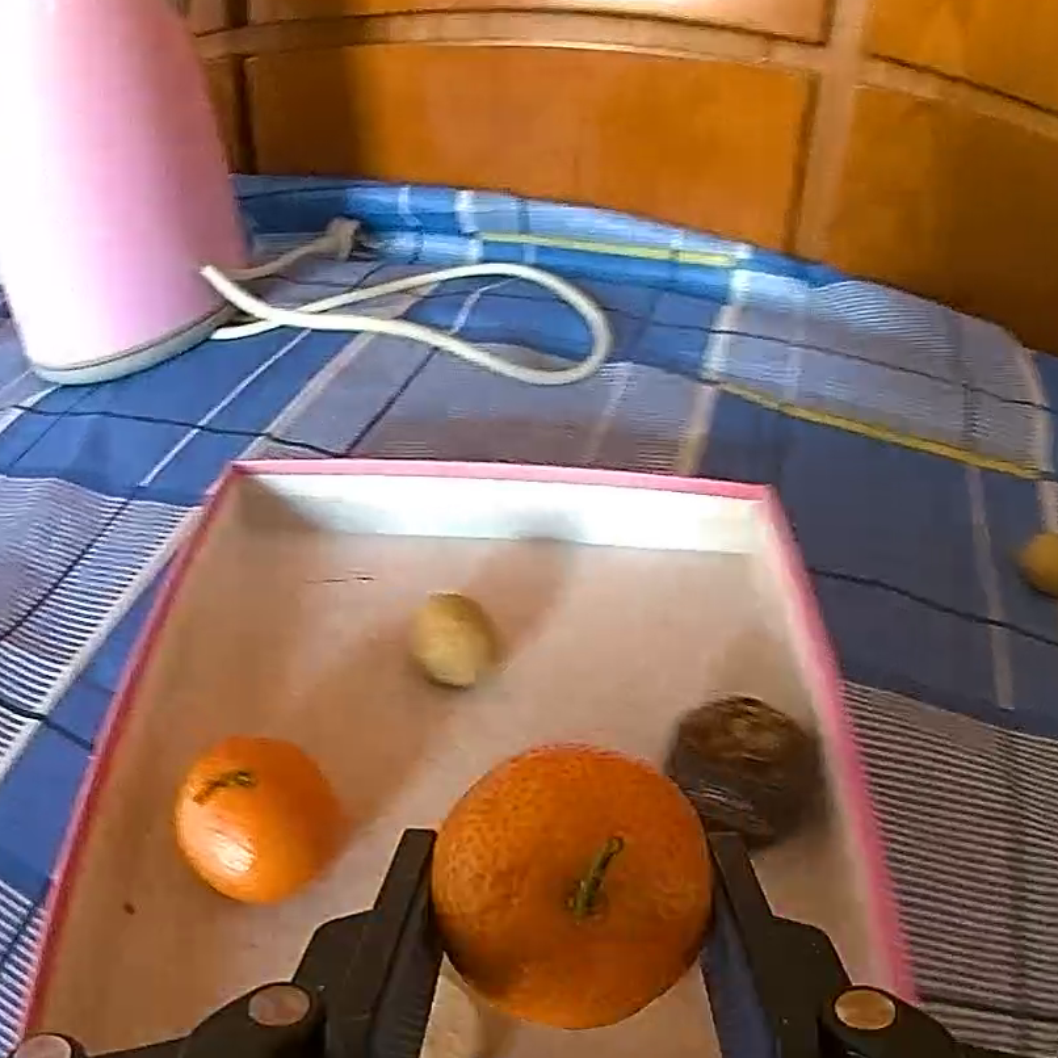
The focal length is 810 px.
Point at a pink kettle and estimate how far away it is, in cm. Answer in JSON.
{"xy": [96, 155], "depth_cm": 28.7}
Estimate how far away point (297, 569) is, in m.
0.264
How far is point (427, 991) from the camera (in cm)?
9.5
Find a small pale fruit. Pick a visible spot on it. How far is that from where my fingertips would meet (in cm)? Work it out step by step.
Where the fingertips would meet: at (563, 850), depth ≈ 13.1 cm
Small pale fruit: at (453, 634), depth ≈ 22.4 cm
Ahead = object depth - fingertip depth = 22.4 - 13.1 = 9.3 cm
Right of the fingertips ≈ -3.1 cm
Down from the fingertips ≈ -3.6 cm
Distance = √(ahead² + right² + down²) = √(9.3² + (-3.1)² + (-3.6)²) = 10.4 cm
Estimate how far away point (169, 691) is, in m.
0.210
